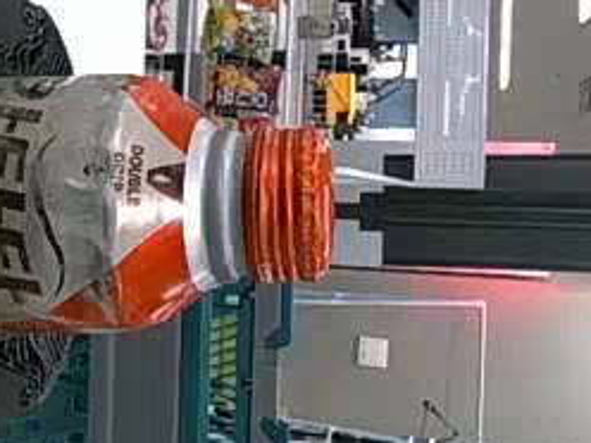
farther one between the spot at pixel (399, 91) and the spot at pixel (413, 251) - the spot at pixel (399, 91)
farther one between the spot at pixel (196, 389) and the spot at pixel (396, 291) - the spot at pixel (396, 291)
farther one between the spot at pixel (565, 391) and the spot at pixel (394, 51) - the spot at pixel (394, 51)
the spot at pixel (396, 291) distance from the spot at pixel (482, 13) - 1.19m
